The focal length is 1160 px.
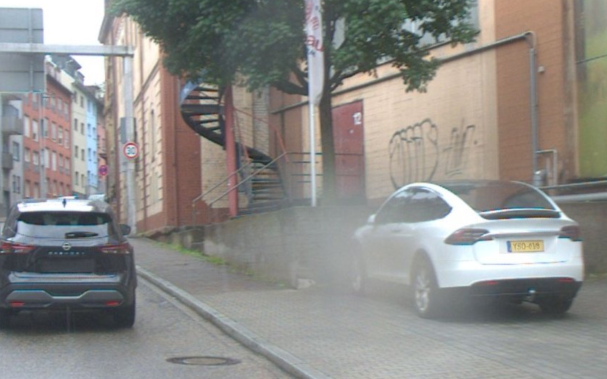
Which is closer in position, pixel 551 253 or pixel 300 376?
pixel 300 376

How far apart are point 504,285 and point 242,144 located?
23.6 m

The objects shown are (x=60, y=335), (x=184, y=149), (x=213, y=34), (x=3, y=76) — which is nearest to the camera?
(x=60, y=335)

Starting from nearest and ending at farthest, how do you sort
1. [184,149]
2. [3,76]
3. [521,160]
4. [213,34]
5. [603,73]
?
[213,34]
[603,73]
[521,160]
[184,149]
[3,76]

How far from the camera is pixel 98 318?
14.0 m

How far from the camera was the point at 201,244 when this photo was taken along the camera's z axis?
3177 cm

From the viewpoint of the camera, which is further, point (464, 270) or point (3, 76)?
point (3, 76)

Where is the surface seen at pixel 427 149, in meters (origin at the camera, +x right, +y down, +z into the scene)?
(3.04, -0.94, 28.42)

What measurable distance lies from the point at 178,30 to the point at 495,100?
8023 mm

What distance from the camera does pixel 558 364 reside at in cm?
1137

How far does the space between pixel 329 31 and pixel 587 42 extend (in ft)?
17.1

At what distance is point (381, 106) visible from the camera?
30.5 metres

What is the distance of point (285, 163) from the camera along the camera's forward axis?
30.2 m

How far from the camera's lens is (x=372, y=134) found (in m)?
31.0

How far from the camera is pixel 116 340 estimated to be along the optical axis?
46.8 ft

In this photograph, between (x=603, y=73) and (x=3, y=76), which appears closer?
(x=603, y=73)

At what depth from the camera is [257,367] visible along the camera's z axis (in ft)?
40.9

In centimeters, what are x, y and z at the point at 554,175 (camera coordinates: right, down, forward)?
(518, -28, 2391)

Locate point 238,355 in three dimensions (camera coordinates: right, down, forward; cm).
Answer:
(-76, 186, 1359)

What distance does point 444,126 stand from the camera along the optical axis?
1095 inches

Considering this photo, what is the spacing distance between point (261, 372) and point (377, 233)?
5243 mm

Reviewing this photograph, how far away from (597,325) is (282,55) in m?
8.49

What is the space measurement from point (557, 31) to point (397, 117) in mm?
6784
